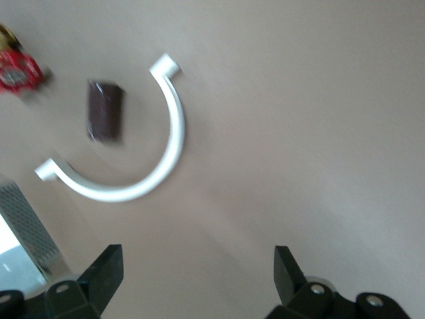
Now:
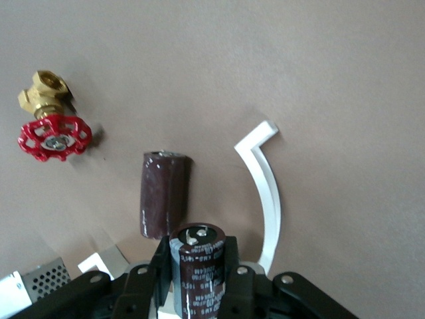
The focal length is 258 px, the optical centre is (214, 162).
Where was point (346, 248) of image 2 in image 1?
[222, 138]
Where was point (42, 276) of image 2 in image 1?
[0, 192]
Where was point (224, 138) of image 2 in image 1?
[145, 74]
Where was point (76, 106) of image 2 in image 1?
[24, 52]
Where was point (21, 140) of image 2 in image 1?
out of view
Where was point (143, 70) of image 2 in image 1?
[83, 25]
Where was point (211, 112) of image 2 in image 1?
[135, 56]
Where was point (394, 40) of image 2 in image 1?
[238, 14]
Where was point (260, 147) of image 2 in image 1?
[169, 79]
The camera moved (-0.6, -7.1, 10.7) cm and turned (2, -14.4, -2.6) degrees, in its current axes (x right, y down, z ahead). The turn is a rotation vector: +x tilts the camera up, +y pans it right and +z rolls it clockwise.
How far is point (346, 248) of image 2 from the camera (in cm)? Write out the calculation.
Match in image 1: (222, 138)
Lens distortion: small
Without the rotation = (222, 138) rotated by (-2, 14.4, 2.6) degrees = (290, 148)
Disparity in y = 148 - 248 = -100 px
Pixels from centre = 148 - 162 = -14 px
Depth = (focal length * move down - pixels from centre * move ahead) / disparity = (258 * (-7.1) - (-14) * 10.7) / (-100) = (-1831.8 - (-149.8)) / (-100) = -1682 / (-100) = 16.8 cm
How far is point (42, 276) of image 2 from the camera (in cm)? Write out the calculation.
Match in image 1: (0, 192)
Lens distortion: small
Without the rotation = (0, 192) rotated by (-2, 14.4, 2.6) degrees = (91, 189)
Disparity in y = 189 - 276 = -87 px
Pixels from centre = 189 - 162 = 27 px
Depth = (focal length * move down - pixels from centre * move ahead) / disparity = (258 * (-7.1) - 27 * 10.7) / (-87) = (-1831.8 - 288.9) / (-87) = -2120.7 / (-87) = 24.4 cm
